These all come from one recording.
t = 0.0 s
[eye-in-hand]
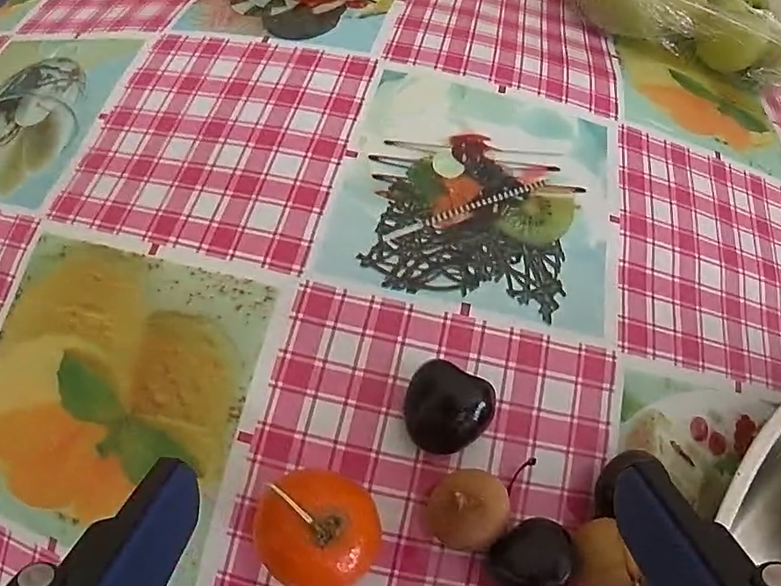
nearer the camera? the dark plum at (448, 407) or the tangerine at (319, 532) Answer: tangerine
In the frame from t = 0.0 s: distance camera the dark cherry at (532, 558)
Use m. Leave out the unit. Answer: 0.146
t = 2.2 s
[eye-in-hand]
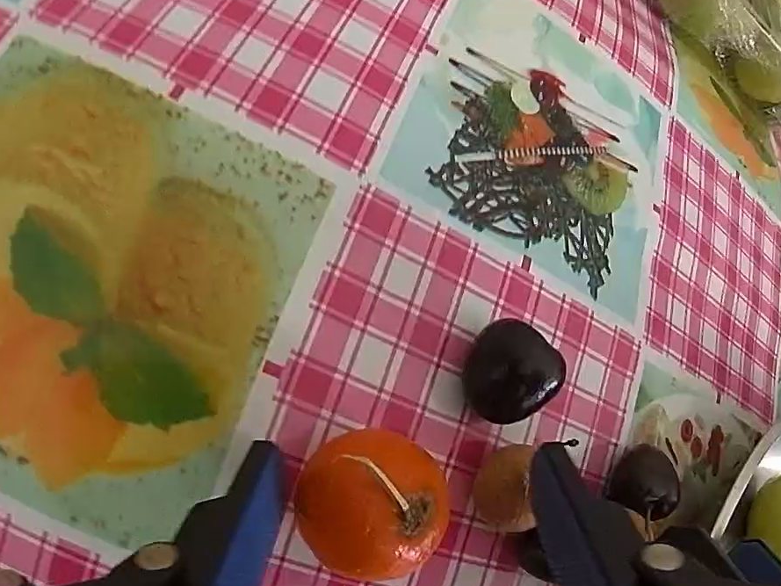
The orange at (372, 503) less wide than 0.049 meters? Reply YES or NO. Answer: YES
